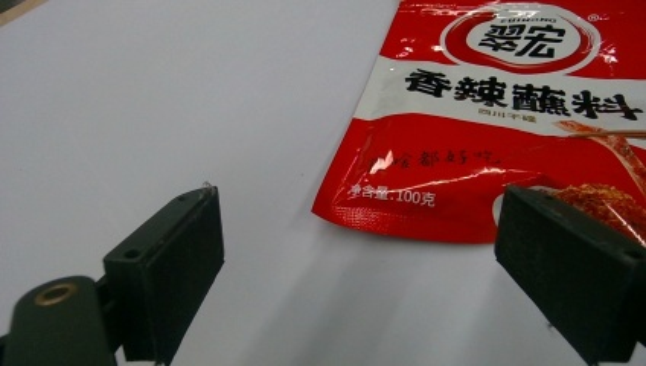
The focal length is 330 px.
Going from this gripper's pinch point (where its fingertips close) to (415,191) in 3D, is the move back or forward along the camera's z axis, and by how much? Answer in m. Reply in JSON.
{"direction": "forward", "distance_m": 0.026}

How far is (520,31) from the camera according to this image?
201 mm

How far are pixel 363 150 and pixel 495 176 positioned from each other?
60 millimetres

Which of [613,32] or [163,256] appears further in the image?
[613,32]

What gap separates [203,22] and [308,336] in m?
0.248

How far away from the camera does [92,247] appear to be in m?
0.165

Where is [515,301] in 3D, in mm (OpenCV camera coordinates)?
(76, 47, 129)

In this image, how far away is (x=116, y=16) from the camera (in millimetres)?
286

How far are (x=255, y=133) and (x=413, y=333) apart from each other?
0.132 m

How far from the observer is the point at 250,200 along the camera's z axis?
0.168 m

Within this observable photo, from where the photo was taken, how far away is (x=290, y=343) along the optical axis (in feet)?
0.428

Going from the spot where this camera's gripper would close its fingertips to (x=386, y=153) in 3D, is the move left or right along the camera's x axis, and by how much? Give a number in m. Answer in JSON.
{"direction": "right", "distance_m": 0.019}

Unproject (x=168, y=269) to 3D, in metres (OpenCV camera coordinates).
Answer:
(-0.032, 0.018, 0.069)

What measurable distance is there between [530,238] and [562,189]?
0.059 m

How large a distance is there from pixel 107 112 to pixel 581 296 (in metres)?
0.258

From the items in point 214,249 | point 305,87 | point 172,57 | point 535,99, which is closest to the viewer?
point 214,249

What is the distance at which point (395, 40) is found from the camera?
217mm

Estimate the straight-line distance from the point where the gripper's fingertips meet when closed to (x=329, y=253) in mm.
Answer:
45

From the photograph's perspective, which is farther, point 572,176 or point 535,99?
point 535,99

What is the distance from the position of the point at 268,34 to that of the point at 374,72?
3.60 inches

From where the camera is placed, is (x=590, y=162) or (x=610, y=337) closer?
(x=610, y=337)

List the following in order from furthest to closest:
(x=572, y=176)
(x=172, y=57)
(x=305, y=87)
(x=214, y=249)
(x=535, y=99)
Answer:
(x=172, y=57) > (x=305, y=87) > (x=535, y=99) > (x=572, y=176) > (x=214, y=249)

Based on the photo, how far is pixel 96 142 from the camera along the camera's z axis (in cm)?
20.5

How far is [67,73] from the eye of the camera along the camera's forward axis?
0.812 ft

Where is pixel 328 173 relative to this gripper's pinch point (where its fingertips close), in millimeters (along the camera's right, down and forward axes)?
(-8, -11, 44)

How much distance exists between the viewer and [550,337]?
121mm

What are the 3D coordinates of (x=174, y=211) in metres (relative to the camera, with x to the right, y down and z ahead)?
(-0.036, 0.007, 0.081)
